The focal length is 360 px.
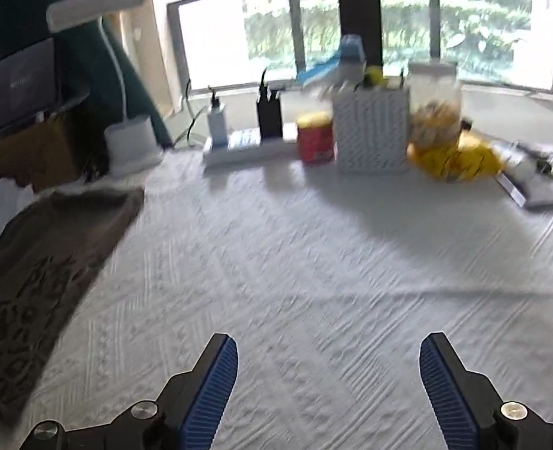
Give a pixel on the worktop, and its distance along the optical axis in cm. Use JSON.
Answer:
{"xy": [333, 271], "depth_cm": 32.7}

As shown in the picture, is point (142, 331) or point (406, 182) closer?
point (142, 331)

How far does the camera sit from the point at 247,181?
506mm

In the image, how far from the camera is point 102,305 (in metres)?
0.34

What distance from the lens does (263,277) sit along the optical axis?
0.33m

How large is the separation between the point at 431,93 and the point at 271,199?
0.24 m

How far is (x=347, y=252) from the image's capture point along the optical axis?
0.34 m

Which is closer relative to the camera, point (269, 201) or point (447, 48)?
point (269, 201)

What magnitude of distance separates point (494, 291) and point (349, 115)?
280mm

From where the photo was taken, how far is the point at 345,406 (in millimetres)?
212

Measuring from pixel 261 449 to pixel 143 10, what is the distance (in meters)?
2.21

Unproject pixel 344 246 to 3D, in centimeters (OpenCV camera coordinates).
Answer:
(6.6, 2.1, 35.3)

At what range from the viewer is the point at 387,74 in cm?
45.9

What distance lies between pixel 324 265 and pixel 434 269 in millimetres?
102

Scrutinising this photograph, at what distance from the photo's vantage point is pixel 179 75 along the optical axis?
209.9 cm

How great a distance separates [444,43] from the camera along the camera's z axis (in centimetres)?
166.0

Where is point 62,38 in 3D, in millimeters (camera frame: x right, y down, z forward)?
(-423, -356, 542)

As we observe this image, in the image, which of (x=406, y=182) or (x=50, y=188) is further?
(x=50, y=188)
